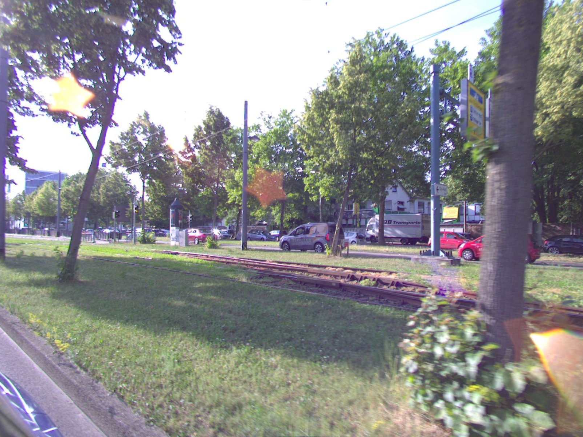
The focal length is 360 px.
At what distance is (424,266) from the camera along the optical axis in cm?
1278

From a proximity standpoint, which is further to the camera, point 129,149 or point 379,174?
point 129,149

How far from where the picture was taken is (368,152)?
15.7m

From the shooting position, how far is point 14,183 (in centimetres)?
1591

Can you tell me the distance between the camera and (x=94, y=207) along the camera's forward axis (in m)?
75.8

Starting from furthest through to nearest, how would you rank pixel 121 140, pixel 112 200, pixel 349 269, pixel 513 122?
pixel 112 200, pixel 121 140, pixel 349 269, pixel 513 122

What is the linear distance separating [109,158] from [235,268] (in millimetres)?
24156

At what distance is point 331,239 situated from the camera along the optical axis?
20083mm

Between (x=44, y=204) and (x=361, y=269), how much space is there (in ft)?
175

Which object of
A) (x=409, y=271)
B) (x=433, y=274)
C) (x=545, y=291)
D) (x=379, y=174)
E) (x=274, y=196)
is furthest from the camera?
(x=274, y=196)

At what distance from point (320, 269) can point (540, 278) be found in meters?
6.15

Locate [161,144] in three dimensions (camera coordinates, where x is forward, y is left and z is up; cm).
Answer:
(2989, 1044, 582)

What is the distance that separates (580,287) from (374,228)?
3590cm

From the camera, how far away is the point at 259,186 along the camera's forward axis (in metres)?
37.3

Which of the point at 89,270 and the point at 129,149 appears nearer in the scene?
the point at 89,270

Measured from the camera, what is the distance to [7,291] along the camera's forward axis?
7.44 m

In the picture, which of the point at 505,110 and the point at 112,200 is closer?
the point at 505,110

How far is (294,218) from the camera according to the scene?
5410cm

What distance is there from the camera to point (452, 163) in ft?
80.2

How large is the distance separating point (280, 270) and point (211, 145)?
12.2 metres

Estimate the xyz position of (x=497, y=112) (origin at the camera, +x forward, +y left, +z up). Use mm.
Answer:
(2209, -1286, 643)

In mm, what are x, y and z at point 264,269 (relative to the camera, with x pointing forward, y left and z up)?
(13077, 948, -1767)

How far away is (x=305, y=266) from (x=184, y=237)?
1522 cm
